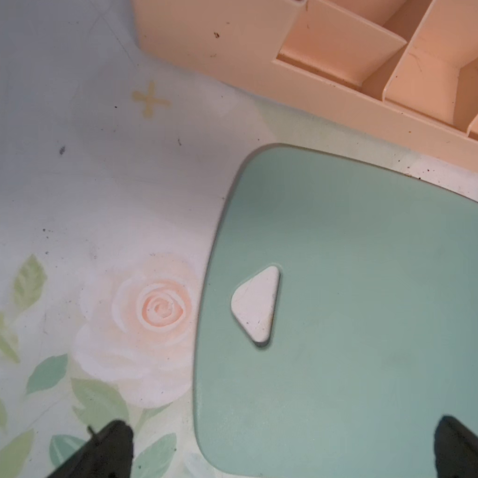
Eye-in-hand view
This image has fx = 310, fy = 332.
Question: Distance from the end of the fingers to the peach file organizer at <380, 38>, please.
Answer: That's about 20.7 cm.

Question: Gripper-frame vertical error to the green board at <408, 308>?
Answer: It's 9.6 cm down in the gripper's frame.

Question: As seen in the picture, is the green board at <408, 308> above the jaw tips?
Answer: Yes.

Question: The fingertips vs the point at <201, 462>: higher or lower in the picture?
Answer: In the picture, the fingertips appear higher than the point at <201, 462>.

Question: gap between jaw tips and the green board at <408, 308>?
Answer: Roughly 21.7 cm.

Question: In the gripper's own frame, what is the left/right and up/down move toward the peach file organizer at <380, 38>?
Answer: Shift 6.1 cm right and 10.2 cm up.

